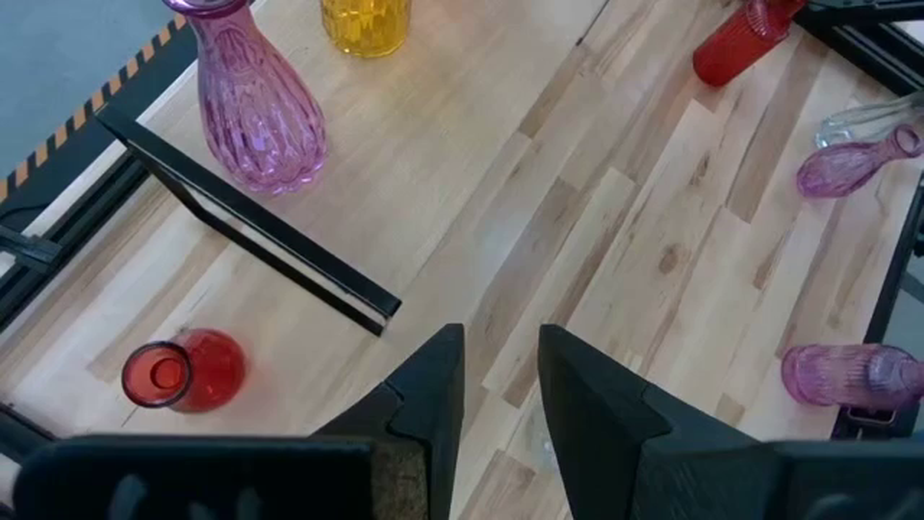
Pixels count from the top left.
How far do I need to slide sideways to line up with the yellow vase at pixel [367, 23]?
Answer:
left: 0.074 m
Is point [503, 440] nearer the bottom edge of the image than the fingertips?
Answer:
yes
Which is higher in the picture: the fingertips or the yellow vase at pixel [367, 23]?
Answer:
the yellow vase at pixel [367, 23]
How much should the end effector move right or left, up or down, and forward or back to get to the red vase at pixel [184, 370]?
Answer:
left: 0.200 m, down: 0.119 m, forward: 0.172 m
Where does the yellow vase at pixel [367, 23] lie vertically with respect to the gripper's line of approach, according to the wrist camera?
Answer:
up: 0.099 m
